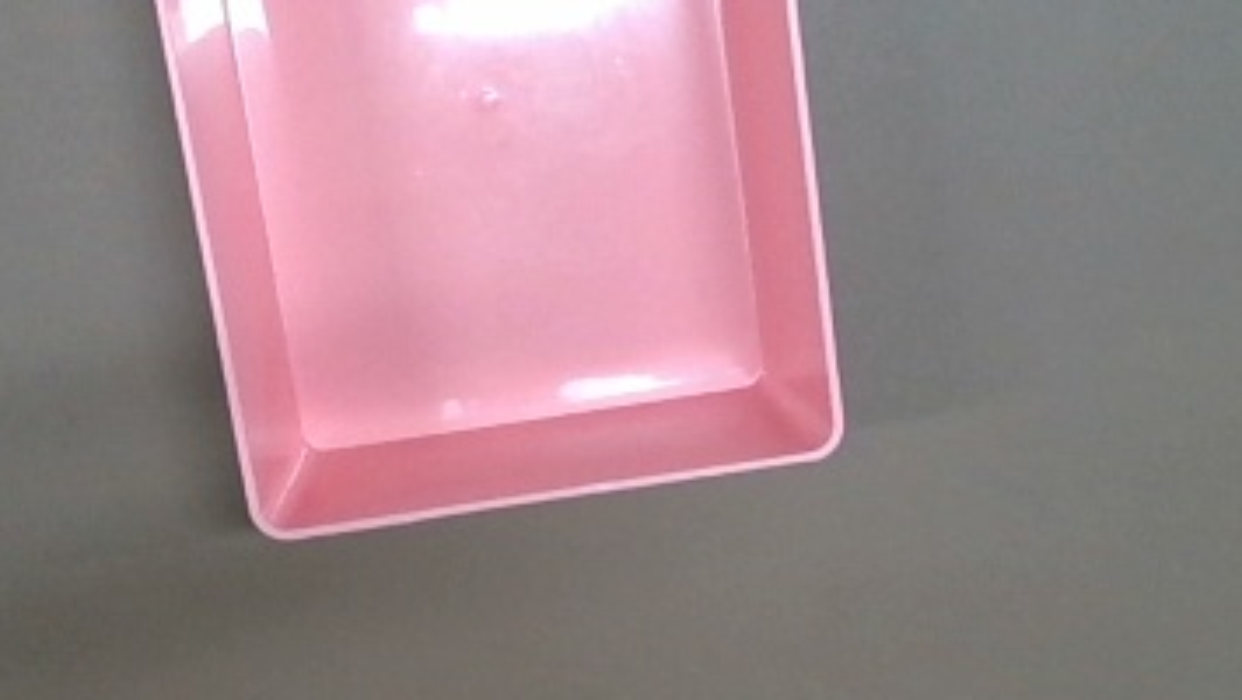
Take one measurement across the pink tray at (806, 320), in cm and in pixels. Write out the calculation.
Actual size ≈ 24.3 cm
Edge pixels: (180, 132), (798, 33)
Size in pixels = √((798 - 180)² + (132 - 33)²) = 626 px
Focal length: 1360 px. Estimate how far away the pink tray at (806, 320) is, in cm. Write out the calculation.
Depth = focal length × actual size / size in pixels = 1360 × 24.3 / 626 = 52.8 cm
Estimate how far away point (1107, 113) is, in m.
0.612
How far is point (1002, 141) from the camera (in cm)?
61.4
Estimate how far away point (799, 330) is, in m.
0.564
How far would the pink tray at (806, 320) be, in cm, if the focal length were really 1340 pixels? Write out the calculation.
Depth = focal length × actual size / size in pixels = 1340 × 24.3 / 626 = 52.0 cm
